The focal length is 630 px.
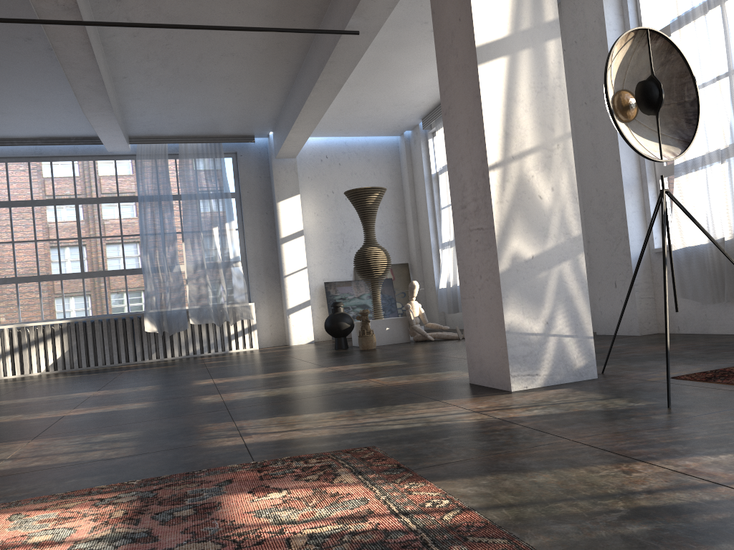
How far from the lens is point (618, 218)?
21.6 ft

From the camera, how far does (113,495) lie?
212 cm

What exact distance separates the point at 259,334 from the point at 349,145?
163 inches

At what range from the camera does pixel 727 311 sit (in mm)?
5669

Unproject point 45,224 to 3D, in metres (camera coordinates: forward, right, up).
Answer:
(10.92, -6.00, 1.11)

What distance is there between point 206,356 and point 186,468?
28.2 ft

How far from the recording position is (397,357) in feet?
22.1

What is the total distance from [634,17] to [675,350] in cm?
369

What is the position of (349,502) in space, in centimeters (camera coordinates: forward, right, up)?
(183, -13, -62)

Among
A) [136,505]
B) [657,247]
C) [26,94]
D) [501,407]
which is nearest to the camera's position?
[136,505]

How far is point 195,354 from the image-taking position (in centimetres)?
1126

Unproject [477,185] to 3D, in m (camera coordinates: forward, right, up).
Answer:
(3.84, 0.50, 0.62)

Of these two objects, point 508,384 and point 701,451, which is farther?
point 508,384

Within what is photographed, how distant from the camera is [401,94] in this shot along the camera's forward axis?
10343 millimetres

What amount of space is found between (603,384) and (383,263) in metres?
5.93

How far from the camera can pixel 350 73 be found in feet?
25.7

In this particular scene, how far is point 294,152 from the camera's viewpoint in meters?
11.4

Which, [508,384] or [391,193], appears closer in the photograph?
[508,384]

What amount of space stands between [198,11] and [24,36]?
201cm

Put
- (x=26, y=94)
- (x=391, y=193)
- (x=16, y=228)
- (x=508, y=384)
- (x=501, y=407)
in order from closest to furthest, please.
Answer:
(x=501, y=407) < (x=508, y=384) < (x=26, y=94) < (x=16, y=228) < (x=391, y=193)

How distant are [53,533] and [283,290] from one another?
10186 mm

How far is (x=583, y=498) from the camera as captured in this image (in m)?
1.70

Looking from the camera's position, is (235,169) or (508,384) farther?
(235,169)
